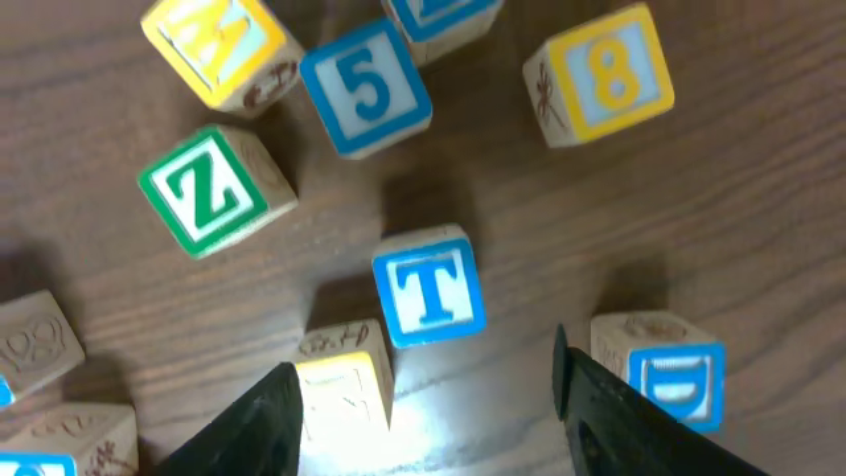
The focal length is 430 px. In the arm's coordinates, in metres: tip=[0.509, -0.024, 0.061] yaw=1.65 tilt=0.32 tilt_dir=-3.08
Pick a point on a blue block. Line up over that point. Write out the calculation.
Blue block: at (427, 275)
Going straight down, the gripper lands at: (418, 337)
Error right in the image ≈ 0.003 m
Error up in the image ≈ 0.020 m
Image right, in the arm's axes = (cos(yaw), sin(yaw)) = (cos(1.65), sin(1.65)) = (-0.079, 0.997)
Image up, in the arm's axes = (-sin(yaw), cos(yaw)) = (-0.997, -0.079)
Move = error right × image right + error up × image up = 0.003 × (-0.079, 0.997) + 0.020 × (-0.997, -0.079) = (-0.020, 0.001) m
Goal = tip + move = (0.509, -0.024) + (-0.020, 0.001) = (0.489, -0.023) m
Distance to move = √((-0.020)² + 0.001²) = 0.02002 m
Already lined up (within 0.02 m)? 0.02002 ≥ 0.02, so no
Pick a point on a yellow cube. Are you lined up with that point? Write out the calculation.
Yellow cube: at (225, 44)
Going straight down, the gripper lands at: (418, 337)
Error right in the image ≈ -0.054 m
Error up in the image ≈ 0.085 m
Image right, in the arm's axes = (cos(yaw), sin(yaw)) = (cos(1.65), sin(1.65)) = (-0.079, 0.997)
Image up, in the arm's axes = (-sin(yaw), cos(yaw)) = (-0.997, -0.079)
Move = error right × image right + error up × image up = -0.054 × (-0.079, 0.997) + 0.085 × (-0.997, -0.079) = (-0.080, -0.061) m
Goal = tip + move = (0.509, -0.024) + (-0.080, -0.061) = (0.429, -0.085) m
Distance to move = √((-0.080)² + (-0.061)²) = 0.101 m
Lined up (within 0.02 m)? 0.101 ≥ 0.02, so no
